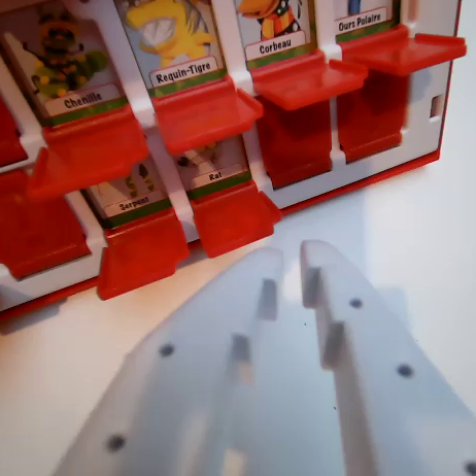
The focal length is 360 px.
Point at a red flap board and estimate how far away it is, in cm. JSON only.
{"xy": [146, 249], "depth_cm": 11.5}
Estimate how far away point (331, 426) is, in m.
0.138
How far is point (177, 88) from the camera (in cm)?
11.3
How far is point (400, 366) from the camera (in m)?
0.063
